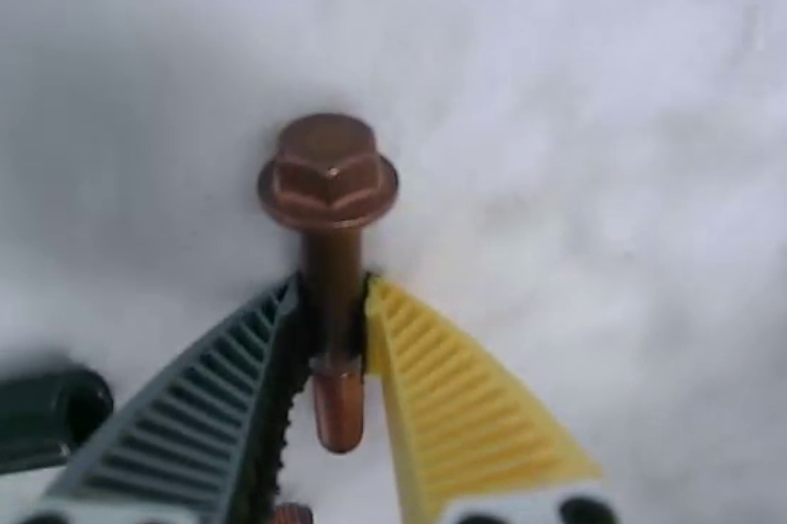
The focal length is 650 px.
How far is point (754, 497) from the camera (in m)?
0.155
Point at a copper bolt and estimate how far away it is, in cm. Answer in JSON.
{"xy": [327, 192], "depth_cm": 9.7}
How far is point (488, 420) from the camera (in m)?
0.093
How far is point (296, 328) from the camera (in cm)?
11.3
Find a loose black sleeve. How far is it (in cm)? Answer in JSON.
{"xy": [7, 423], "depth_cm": 12.6}
